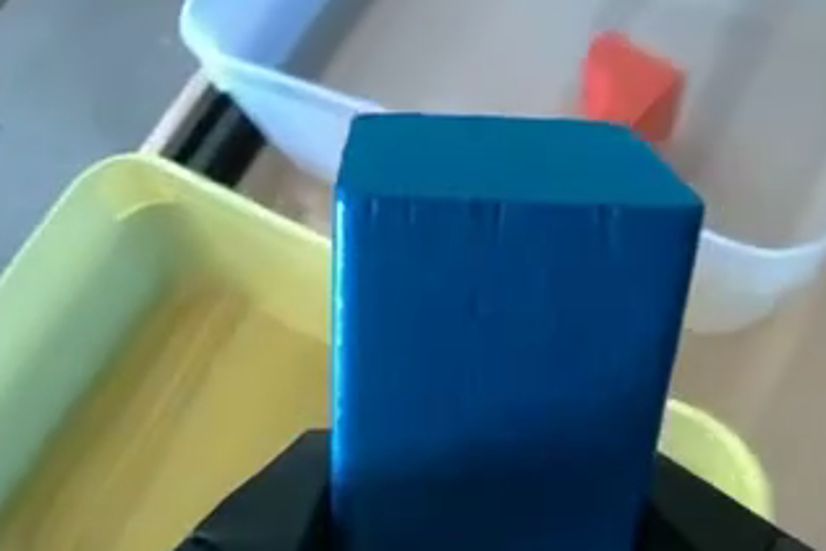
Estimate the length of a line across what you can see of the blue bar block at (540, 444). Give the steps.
True size ≈ 2.8 cm
Edge pixels: (332, 435), (656, 450)
Apparent size = √((656 − 332)² + (450 − 435)²) = 324 px
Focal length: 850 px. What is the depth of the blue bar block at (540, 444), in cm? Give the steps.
Distance from the camera = focal length × true size / apparent size = 850 × 2.8 / 324 = 7.3 cm
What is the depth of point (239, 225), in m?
0.225
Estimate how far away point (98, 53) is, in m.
1.548
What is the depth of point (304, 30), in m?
0.293
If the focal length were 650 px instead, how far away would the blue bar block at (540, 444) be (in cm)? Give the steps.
Distance from the camera = focal length × true size / apparent size = 650 × 2.8 / 324 = 5.6 cm
